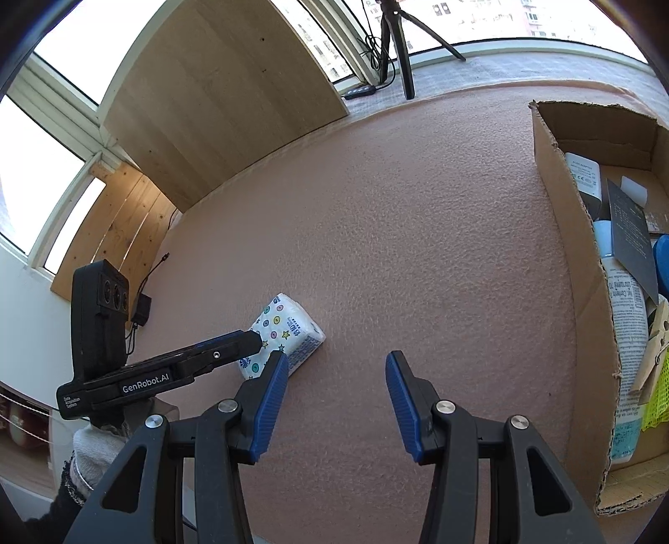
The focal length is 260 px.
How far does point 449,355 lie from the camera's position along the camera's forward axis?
0.499 ft

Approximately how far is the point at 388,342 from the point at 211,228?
1.354 feet

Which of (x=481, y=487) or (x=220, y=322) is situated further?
(x=220, y=322)

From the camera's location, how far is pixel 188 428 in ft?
0.220

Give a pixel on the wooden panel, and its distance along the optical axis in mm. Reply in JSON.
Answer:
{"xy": [218, 96], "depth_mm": 353}

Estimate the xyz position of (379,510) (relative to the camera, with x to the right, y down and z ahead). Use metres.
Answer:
(0.030, 0.147, 0.125)

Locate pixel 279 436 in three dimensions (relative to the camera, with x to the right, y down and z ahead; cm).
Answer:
(-4.7, 12.2, 18.9)

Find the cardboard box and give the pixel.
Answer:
(587, 279)

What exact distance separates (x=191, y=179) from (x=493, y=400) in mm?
704

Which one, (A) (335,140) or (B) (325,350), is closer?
(B) (325,350)

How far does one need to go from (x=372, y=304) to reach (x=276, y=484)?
17.4 centimetres

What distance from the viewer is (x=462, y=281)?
16.7cm

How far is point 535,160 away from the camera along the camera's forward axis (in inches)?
6.18

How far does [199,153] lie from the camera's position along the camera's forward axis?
0.467m

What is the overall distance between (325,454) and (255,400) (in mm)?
119

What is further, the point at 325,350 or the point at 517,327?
the point at 325,350

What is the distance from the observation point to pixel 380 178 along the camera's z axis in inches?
10.02

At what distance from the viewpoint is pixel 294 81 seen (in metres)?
0.327

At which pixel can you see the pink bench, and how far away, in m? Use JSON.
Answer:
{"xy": [418, 218], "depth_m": 0.209}

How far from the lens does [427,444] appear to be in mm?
64
